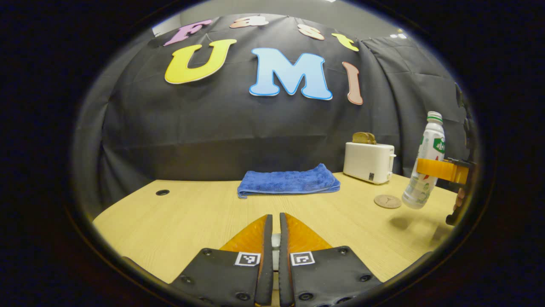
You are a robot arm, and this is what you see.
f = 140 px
The z-distance from the camera to the spot at x=163, y=153 is 17.9 inches.
Measured from the camera, the table at x=179, y=221 is 9.1 inches away.
The camera sees the spot at x=303, y=166 at a depth of 22.8 inches.
The camera depth at the spot at x=303, y=167 is 22.8 inches.
